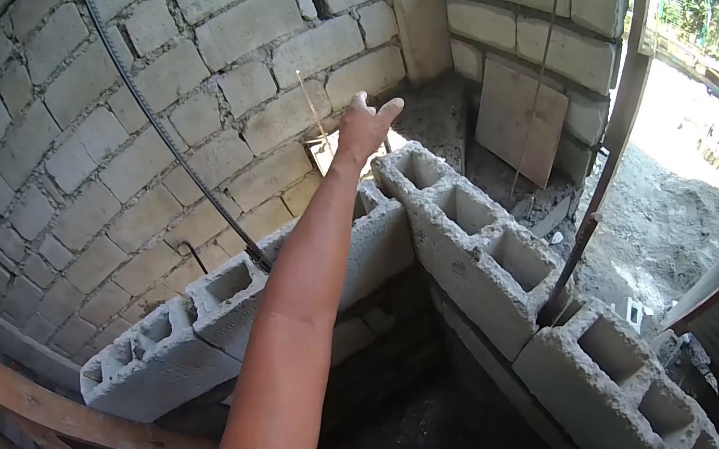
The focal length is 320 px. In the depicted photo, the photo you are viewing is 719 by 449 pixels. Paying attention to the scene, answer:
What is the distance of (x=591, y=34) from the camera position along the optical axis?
0.651 meters

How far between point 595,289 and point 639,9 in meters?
1.285

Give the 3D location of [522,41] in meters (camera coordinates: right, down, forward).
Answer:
(0.582, -0.683, 0.931)

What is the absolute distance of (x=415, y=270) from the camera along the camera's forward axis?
2.106 feet

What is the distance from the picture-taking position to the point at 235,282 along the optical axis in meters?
0.497

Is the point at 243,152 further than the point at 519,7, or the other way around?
the point at 243,152

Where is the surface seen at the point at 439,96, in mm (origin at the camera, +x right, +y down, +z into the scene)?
(362, -601, 1382)

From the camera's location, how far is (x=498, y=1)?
88.9 cm

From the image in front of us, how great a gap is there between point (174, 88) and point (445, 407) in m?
1.693

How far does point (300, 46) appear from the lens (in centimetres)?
112.5

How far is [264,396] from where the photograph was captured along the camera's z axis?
216 mm

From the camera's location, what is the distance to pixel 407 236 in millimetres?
562

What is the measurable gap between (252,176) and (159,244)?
0.573 meters

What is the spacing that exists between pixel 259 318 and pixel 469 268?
27.8cm

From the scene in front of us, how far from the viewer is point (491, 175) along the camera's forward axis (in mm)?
1291

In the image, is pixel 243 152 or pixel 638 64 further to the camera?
pixel 243 152

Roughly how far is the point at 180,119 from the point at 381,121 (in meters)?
1.007

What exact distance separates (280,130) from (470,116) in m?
0.865

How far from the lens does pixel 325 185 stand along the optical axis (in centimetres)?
39.5

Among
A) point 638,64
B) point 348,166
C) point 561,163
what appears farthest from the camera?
point 561,163

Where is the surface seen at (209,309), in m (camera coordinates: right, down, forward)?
(-0.240, 0.133, 0.455)

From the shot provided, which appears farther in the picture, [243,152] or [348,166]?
[243,152]

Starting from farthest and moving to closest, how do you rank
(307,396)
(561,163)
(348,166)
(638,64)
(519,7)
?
(561,163), (519,7), (638,64), (348,166), (307,396)
